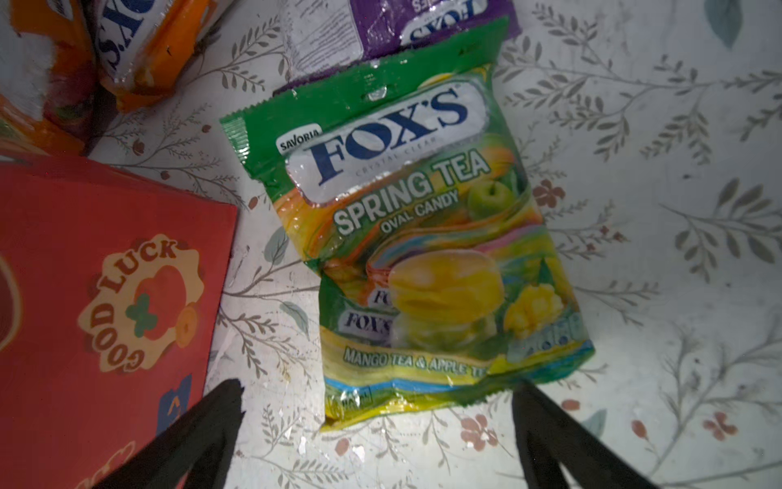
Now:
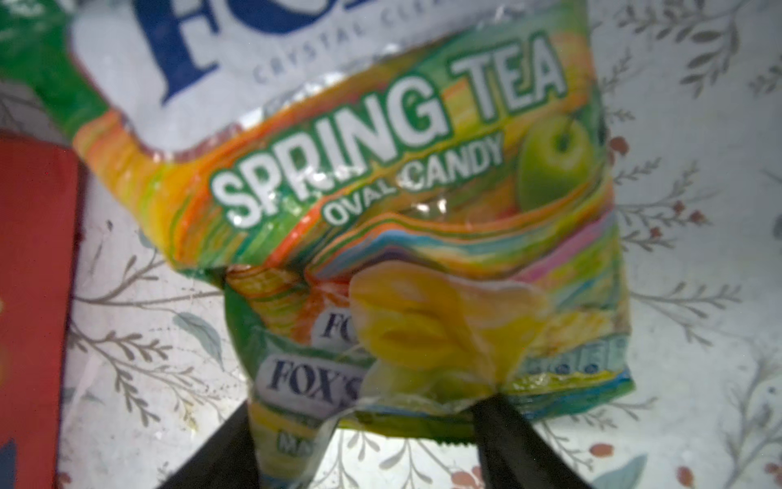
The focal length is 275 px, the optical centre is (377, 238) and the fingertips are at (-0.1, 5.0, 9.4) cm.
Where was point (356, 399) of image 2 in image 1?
[389, 329]
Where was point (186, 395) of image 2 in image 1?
[285, 357]
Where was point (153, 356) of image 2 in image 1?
[266, 330]
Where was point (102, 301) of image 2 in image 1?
[239, 294]
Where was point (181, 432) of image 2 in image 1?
[279, 382]
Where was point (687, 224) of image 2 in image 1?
[612, 241]
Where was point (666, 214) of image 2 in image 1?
[596, 235]
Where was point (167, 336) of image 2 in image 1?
[275, 317]
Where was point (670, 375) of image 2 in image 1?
[615, 348]
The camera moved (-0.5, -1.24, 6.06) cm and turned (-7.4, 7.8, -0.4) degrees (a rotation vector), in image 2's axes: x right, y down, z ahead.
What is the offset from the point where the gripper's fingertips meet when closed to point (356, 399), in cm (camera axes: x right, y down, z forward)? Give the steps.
Match in image 1: (389, 329)
Lens distortion: small
Without the rotation = (389, 329) rotated by (7.4, -7.8, 0.4) degrees = (351, 291)
Shift in y = 291 - 399 = -108 px
Pixels from centre = 291 - 238 = 53 px
Depth = (focal length × move down - pixels from centre × move ahead) / shift = (275 × (-1.24) - 53 × 6.06) / (-108) = (-341 - 321.18) / (-108) = -662.18 / (-108) = 6.1 cm
Right of the camera ≈ -0.5 cm
Down from the camera ≈ 3.4 cm
From the fingertips = (right, down, depth) - fingertips = (-0.5, 3.4, 6.1) - (-0.1, 5.0, 9.4) = (-0.4, -1.6, -3.3) cm
Would the fingertips close on that exact spot? no
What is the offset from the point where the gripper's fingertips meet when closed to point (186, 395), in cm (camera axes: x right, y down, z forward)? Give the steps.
Match in image 1: (285, 357)
Lens distortion: small
Without the rotation = (285, 357) rotated by (7.4, -7.8, 0.4) degrees = (246, 321)
Shift in y = 321 - 395 = -74 px
Pixels from centre = 321 - 238 = 83 px
Depth = (focal length × move down - pixels from centre × move ahead) / shift = (275 × (-1.24) - 83 × 6.06) / (-74) = (-341 - 502.98) / (-74) = -843.98 / (-74) = 11.4 cm
Right of the camera ≈ -7.9 cm
Down from the camera ≈ 6.2 cm
From the fingertips = (right, down, depth) - fingertips = (-7.9, 6.2, 11.4) - (-0.1, 5.0, 9.4) = (-7.8, 1.2, 2.0) cm
Would the fingertips close on that exact spot? no
